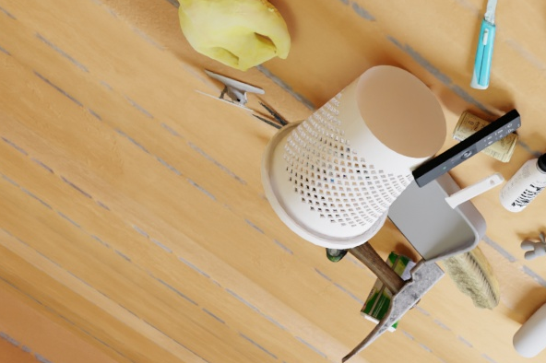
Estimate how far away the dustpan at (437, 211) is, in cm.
121.1
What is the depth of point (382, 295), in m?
1.380
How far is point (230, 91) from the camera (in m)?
1.231
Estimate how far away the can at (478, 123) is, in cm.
108.0
